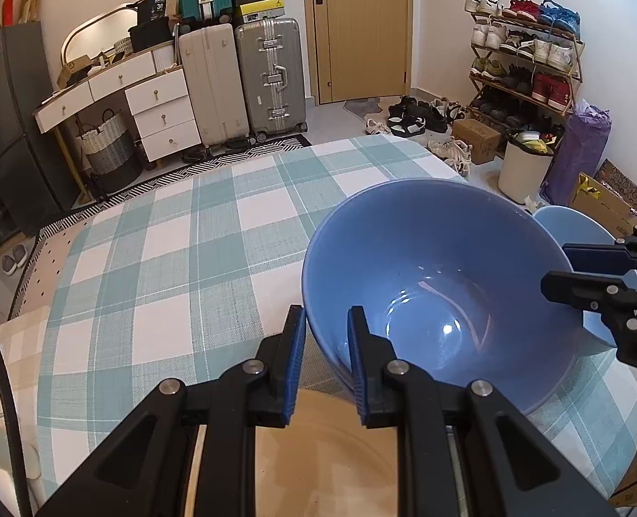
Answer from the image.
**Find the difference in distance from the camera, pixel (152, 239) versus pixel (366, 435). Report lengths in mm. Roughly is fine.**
About 247 millimetres.

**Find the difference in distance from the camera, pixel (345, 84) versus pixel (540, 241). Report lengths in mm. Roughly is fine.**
About 2263 millimetres.

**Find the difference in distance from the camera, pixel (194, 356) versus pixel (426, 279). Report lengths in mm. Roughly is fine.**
About 60 millimetres.

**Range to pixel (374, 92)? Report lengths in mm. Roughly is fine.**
About 2611 millimetres.

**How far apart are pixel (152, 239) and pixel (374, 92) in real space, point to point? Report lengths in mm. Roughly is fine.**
About 2956 millimetres.

